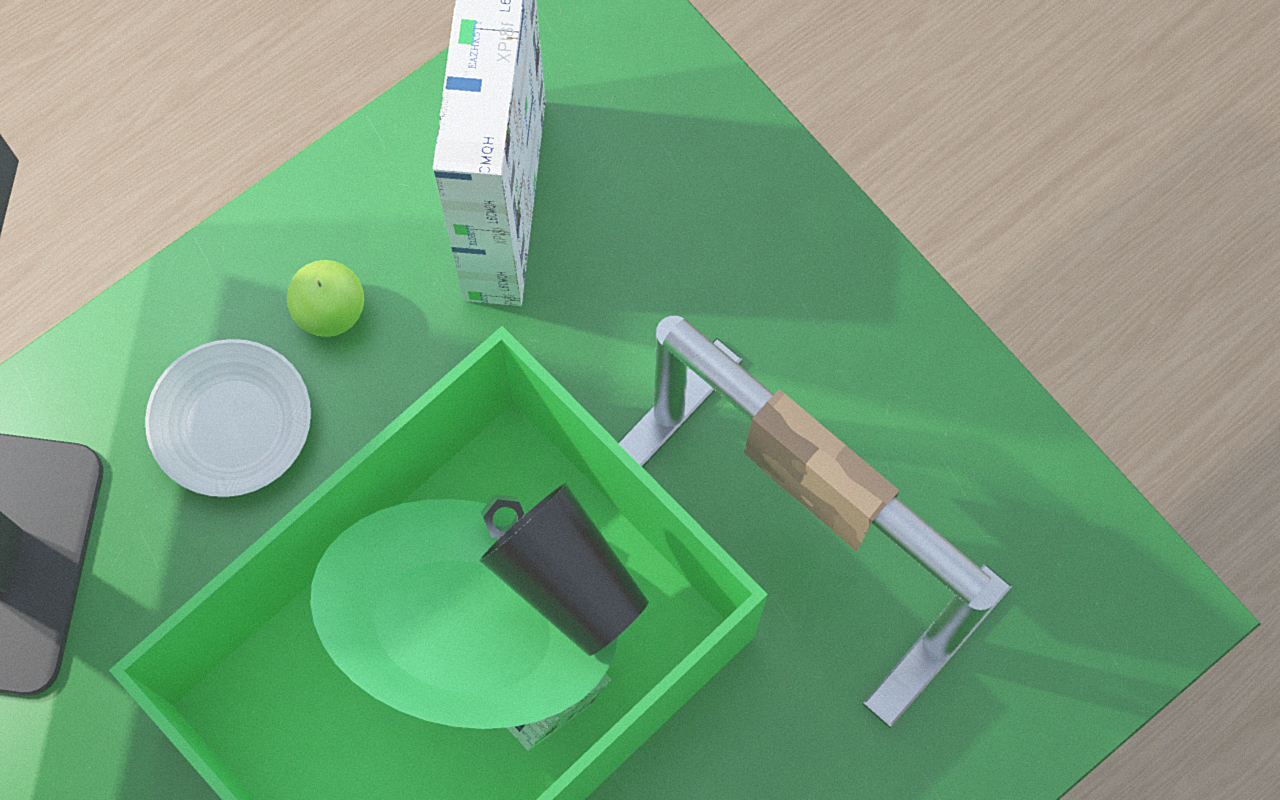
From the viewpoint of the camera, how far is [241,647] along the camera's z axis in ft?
5.43

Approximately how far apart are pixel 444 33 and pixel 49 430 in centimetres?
130.7

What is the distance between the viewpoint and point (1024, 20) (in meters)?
2.88

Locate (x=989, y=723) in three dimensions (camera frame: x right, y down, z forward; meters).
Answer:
(0.291, 0.270, 1.642)

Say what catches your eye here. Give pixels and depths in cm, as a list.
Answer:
- nut (497, 505): 159.8 cm
- plate (228, 417): 171.6 cm

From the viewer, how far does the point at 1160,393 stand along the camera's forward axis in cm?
271.0

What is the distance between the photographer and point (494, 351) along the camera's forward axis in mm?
1574

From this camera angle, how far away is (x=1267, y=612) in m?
2.62

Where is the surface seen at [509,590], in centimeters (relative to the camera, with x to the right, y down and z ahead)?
(-10.5, 15.4, 159.1)

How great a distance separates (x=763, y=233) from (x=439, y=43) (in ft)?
4.01

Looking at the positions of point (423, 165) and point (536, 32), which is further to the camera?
point (423, 165)

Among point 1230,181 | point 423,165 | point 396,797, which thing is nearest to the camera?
point 396,797

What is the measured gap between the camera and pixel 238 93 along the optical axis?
2843 millimetres

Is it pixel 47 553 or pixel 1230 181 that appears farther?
pixel 1230 181

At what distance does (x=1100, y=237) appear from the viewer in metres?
2.78

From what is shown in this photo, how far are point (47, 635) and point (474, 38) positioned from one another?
0.62 m

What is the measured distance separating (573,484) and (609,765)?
0.26 m

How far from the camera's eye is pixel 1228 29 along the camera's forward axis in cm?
288.2
